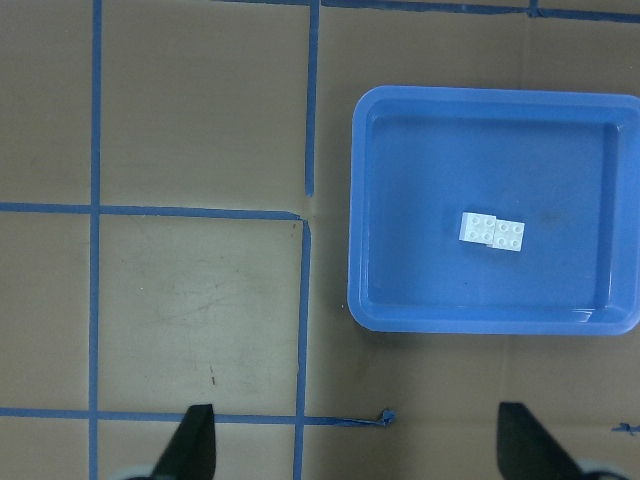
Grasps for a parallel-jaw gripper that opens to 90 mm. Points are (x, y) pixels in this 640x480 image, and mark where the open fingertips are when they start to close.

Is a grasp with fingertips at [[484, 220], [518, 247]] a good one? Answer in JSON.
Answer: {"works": false, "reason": "finger_hits_object"}

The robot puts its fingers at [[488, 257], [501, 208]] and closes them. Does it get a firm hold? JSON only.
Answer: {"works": true}

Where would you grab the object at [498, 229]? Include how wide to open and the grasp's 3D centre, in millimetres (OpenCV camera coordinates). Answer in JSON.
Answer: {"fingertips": [[482, 253], [493, 207]], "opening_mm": 54, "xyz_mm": [190, -13, 534]}

